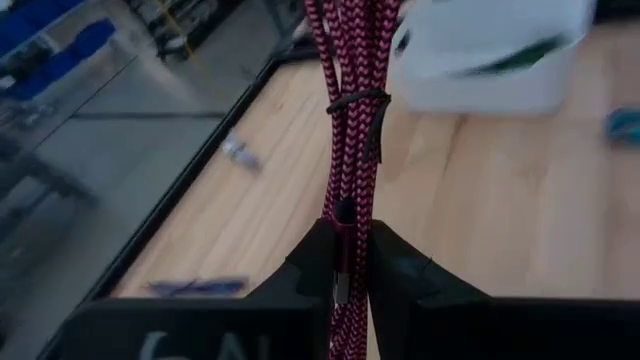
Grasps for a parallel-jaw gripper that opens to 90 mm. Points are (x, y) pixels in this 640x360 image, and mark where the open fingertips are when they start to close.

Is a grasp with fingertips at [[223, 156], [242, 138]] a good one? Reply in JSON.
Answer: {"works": true}

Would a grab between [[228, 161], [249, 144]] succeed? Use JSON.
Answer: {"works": true}

